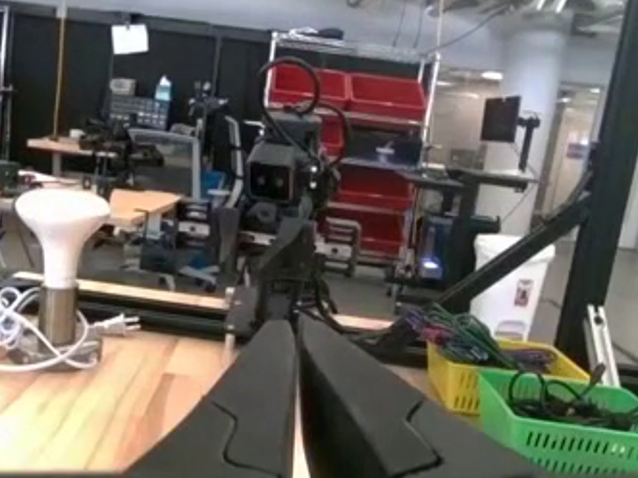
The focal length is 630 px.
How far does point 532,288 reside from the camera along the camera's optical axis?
385.7 centimetres

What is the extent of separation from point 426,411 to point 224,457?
2.5 cm

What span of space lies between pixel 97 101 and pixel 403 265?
2575 millimetres

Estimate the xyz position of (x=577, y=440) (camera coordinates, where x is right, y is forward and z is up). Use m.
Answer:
(0.213, 0.547, -0.168)

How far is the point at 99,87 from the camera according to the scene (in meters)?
4.55

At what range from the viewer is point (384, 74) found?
4.87 m

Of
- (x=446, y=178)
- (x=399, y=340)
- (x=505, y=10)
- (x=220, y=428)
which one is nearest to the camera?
(x=220, y=428)

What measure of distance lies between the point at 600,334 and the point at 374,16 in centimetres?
454.6

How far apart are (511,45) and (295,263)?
4863mm

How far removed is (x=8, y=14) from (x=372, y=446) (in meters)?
5.20

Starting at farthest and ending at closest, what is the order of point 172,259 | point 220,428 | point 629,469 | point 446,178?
point 446,178
point 172,259
point 629,469
point 220,428

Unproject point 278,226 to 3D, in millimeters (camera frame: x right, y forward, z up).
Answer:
(-41, 603, 12)

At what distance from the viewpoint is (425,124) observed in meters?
4.53

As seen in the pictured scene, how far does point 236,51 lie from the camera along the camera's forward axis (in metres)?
4.66

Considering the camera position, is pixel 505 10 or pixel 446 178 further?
pixel 505 10

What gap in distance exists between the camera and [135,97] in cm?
451.3

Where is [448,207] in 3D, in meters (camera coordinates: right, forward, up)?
(0.818, 4.172, 0.205)

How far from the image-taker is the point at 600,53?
16.338 feet

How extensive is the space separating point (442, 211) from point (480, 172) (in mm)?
424

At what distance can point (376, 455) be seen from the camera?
0.07 meters

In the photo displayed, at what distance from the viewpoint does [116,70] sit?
455.9cm

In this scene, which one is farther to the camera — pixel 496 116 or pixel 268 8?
pixel 268 8

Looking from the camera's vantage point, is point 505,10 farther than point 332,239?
Yes
